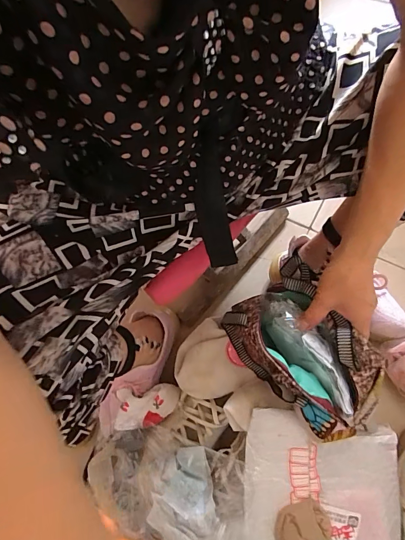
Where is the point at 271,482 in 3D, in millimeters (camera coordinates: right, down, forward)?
(82, 251, 400)

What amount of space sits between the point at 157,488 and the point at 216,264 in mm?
299

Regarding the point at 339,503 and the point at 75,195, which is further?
the point at 339,503

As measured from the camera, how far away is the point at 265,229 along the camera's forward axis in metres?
0.62

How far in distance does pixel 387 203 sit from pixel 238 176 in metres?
0.14

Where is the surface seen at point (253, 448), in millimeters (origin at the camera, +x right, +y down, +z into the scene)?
(61, 213, 407)

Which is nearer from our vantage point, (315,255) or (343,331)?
(343,331)

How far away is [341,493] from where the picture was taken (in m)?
0.40

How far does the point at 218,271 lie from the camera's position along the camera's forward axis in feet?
1.96

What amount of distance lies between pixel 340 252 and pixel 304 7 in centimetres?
22.9

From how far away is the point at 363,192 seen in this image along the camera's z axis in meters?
0.34

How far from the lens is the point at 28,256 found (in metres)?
0.30

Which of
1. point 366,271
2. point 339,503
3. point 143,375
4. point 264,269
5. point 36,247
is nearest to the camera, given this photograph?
point 36,247

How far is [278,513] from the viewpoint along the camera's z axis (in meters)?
0.39

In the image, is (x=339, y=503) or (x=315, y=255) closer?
(x=339, y=503)

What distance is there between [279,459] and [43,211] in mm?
370

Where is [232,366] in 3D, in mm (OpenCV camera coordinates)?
(39, 126, 448)

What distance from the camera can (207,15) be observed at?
0.17m

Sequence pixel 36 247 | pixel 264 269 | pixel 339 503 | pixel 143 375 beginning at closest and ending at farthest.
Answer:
pixel 36 247
pixel 339 503
pixel 143 375
pixel 264 269

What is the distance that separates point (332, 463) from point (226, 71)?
1.379 feet

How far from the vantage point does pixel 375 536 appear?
0.39 m

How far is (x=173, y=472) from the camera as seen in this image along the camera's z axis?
43.5 centimetres

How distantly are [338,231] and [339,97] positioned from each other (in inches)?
7.49
